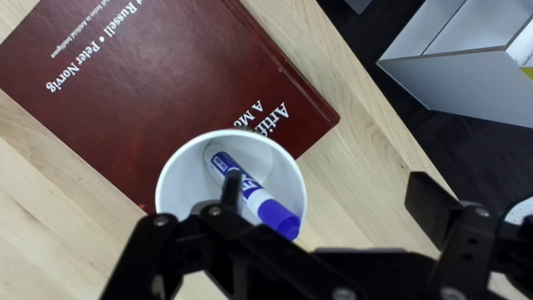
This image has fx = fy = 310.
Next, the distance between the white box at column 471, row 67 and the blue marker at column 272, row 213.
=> The white box at column 471, row 67 and the blue marker at column 272, row 213 are 75.2 cm apart.
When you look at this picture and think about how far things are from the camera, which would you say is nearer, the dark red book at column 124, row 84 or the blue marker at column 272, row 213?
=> Of the dark red book at column 124, row 84 and the blue marker at column 272, row 213, the shallower in depth is the blue marker.
